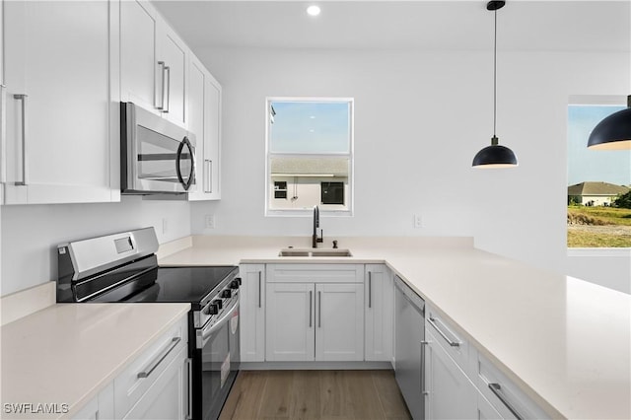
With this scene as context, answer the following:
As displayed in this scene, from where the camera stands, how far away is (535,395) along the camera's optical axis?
86 centimetres

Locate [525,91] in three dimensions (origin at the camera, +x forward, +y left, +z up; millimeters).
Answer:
(3355, -1874, 1063)

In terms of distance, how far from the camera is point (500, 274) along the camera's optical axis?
2.16 metres

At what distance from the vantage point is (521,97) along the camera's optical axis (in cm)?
336

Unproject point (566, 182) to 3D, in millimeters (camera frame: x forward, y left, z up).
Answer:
(3375, -2258, 244)

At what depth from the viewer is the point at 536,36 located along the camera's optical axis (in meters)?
3.06

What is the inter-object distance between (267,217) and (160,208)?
37.1 inches

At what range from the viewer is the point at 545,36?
306 centimetres

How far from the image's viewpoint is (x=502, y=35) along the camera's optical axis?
3051mm

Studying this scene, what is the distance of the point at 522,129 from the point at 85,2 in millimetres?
3352

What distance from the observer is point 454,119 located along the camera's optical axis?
338cm

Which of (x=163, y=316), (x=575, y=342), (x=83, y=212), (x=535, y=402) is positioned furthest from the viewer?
(x=83, y=212)

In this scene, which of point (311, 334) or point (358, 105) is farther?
point (358, 105)

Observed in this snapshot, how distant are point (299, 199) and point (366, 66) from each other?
1.34 metres

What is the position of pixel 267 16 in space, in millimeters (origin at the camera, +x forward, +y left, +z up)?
(2738, 349, 1415)

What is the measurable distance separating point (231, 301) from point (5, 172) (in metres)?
1.45

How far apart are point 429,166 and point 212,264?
2.08 metres

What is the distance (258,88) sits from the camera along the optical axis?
334cm

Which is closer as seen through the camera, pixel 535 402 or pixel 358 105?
pixel 535 402

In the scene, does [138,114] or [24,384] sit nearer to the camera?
[24,384]

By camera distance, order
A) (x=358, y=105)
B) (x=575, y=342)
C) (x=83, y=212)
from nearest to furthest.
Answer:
(x=575, y=342) → (x=83, y=212) → (x=358, y=105)

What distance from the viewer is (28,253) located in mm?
1471

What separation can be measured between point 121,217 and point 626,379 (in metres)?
2.33
